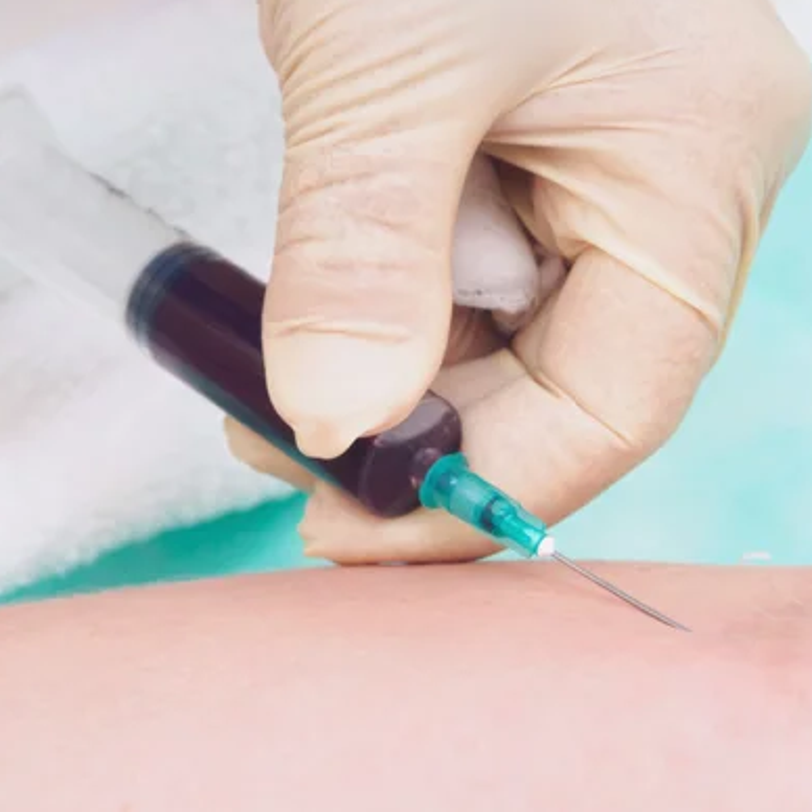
Estimate how far from the lens the needle is. Use meters. No need to be exact. Use a full sentence. The estimated depth of the needle from the camera is 0.21 metres.
Give me the direct distance from the syringe at column 191, row 317 to the needle at column 618, row 591. Use meters. No need to be exact. Use a full sentence. As the crow flies, the syringe at column 191, row 317 to the needle at column 618, row 591 is 0.07 metres.
